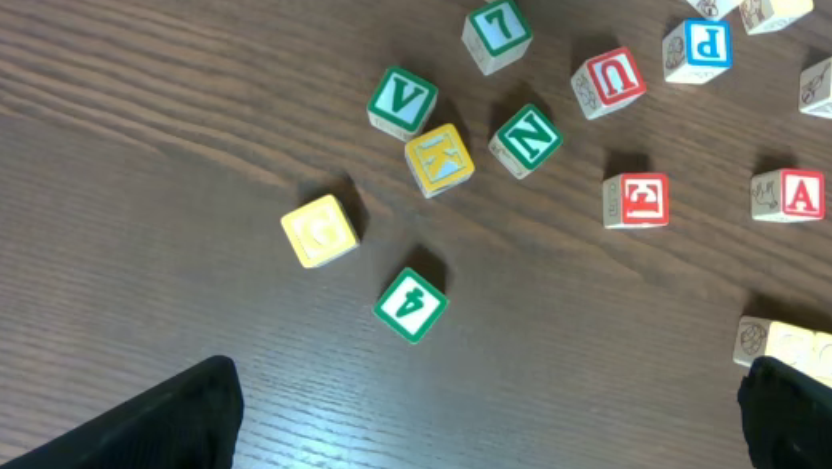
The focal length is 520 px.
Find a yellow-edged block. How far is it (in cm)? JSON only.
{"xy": [317, 226], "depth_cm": 27.4}
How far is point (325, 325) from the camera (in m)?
0.298
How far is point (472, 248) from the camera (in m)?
0.315
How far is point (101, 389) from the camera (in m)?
0.277
